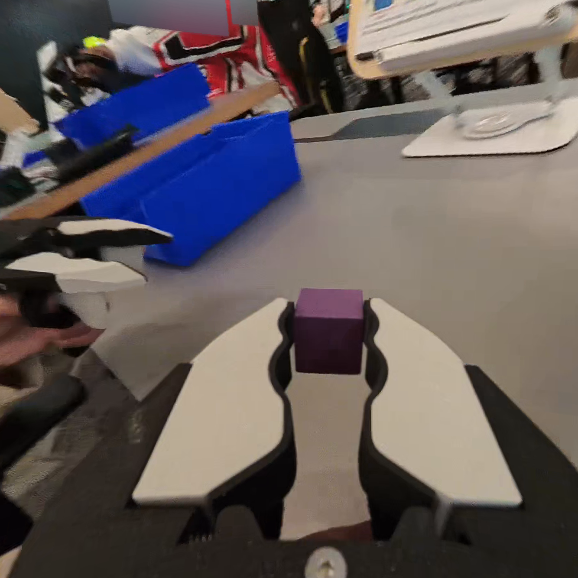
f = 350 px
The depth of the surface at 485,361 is 21 cm.
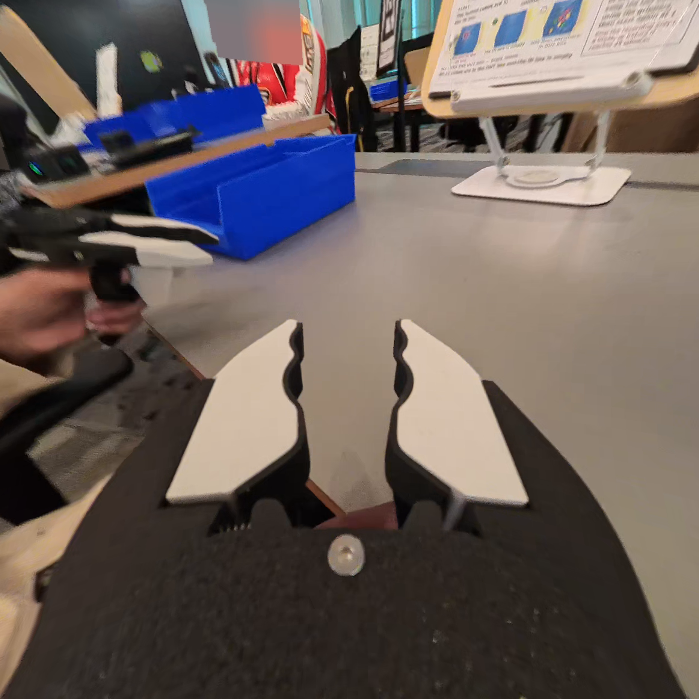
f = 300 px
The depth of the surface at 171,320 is 34 cm.
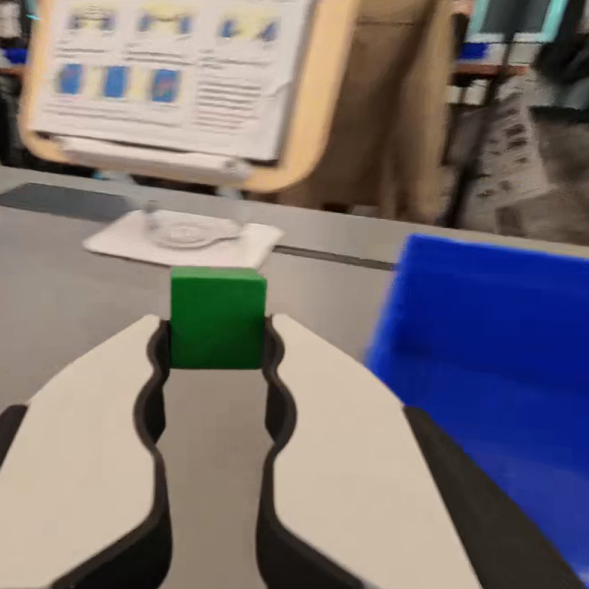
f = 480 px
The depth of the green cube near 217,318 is 13 cm.
